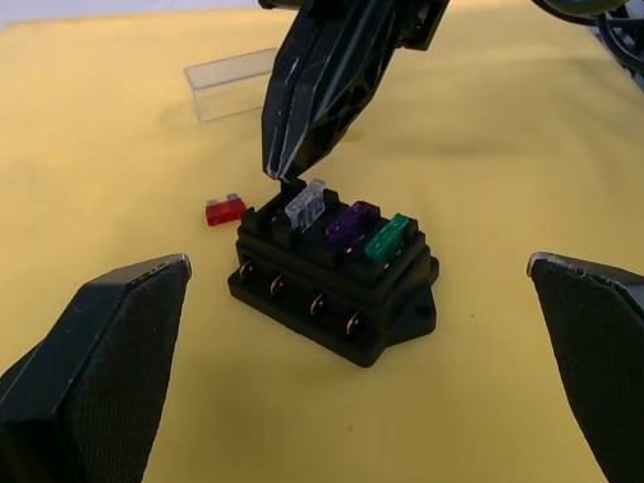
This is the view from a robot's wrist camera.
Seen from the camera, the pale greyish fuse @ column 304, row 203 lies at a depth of 0.162 m.
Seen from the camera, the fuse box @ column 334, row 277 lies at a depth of 0.154 m.
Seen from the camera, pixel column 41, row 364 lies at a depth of 0.062 m.
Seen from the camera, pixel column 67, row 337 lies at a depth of 0.066 m.
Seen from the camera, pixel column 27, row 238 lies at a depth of 0.217 m.
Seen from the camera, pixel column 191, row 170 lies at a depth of 0.247 m.
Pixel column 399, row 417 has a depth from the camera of 0.143 m.
